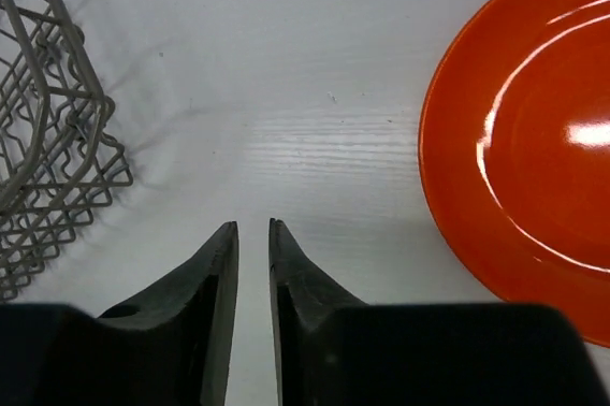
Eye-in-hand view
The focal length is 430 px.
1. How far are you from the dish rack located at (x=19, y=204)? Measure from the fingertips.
about 0.180 meters
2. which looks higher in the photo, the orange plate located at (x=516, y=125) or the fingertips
the orange plate located at (x=516, y=125)
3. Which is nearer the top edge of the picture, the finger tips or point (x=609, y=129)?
point (x=609, y=129)
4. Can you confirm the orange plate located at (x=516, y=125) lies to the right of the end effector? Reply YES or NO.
YES
